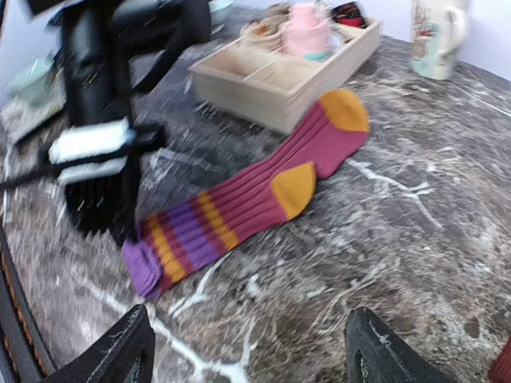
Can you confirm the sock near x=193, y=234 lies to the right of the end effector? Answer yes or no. No.
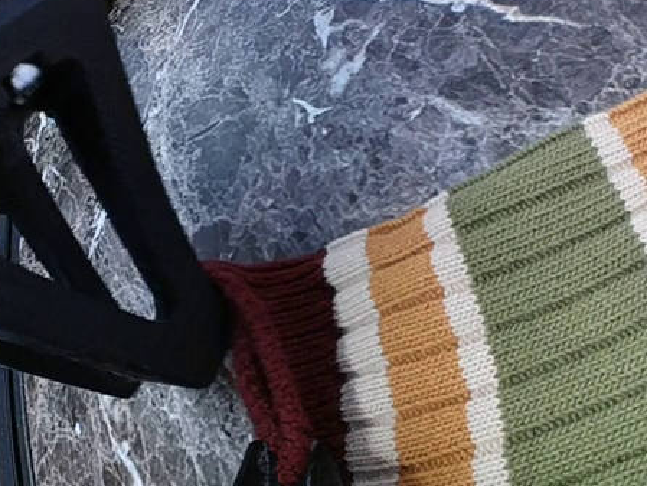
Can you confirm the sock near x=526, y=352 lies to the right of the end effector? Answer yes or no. Yes.
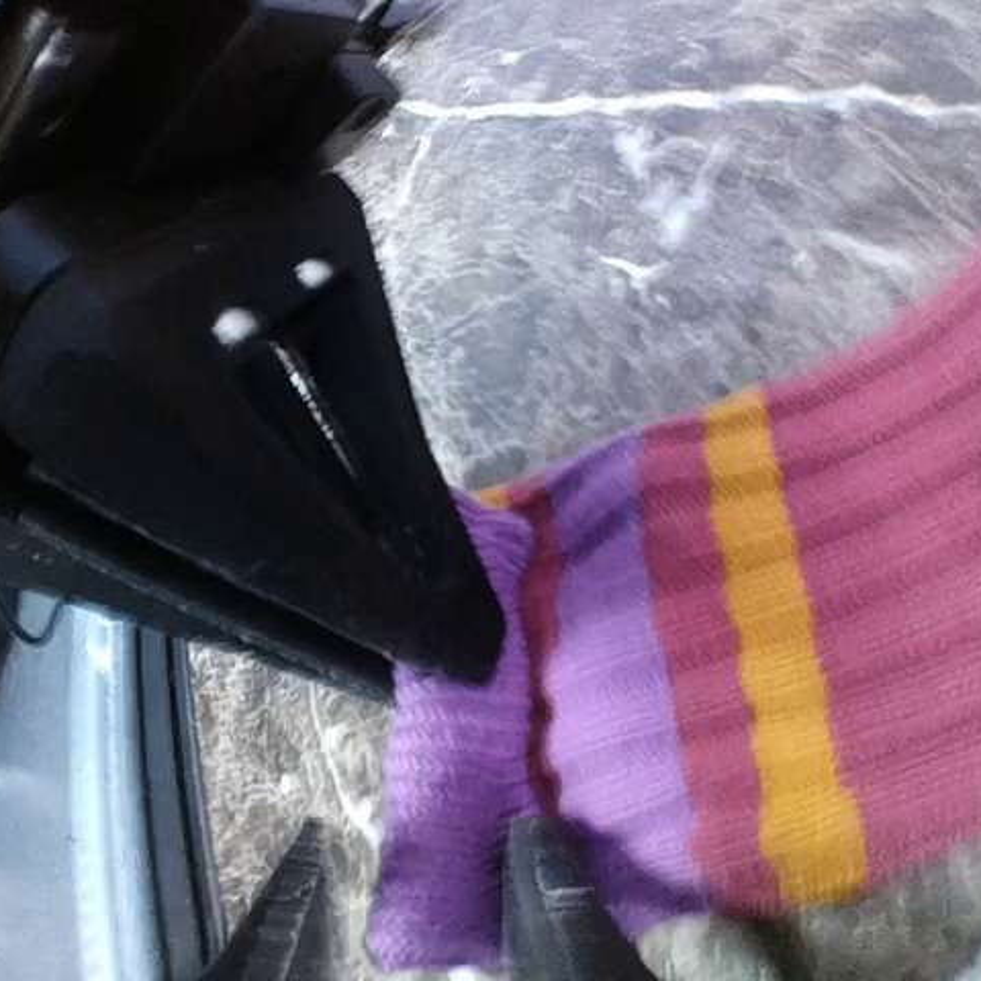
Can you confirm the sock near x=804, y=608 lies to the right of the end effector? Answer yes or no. Yes.
